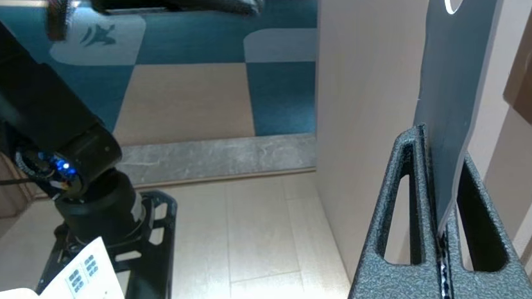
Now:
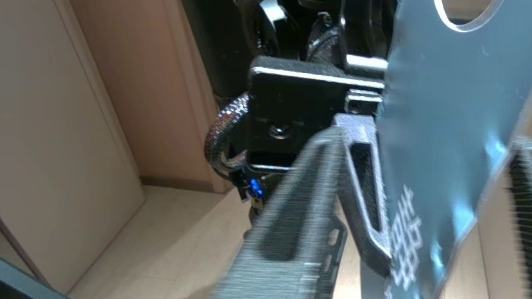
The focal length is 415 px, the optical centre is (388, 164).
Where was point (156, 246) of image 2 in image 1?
out of view
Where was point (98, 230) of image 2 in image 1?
out of view
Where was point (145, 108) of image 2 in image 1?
out of view
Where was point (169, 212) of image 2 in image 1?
out of view
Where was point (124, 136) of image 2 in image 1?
out of view
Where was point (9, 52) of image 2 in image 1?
out of view
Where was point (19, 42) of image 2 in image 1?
out of view
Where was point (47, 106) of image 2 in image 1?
out of view
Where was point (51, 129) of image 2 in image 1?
out of view
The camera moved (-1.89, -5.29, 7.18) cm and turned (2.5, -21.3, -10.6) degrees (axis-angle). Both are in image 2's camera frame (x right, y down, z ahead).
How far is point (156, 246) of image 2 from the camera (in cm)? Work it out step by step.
Same point in image 1: out of view, so can't triangulate
Estimated depth ≈ 133.2 cm
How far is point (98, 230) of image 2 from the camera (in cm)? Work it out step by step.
Same point in image 1: out of view, so can't triangulate
Estimated depth ≈ 128.0 cm
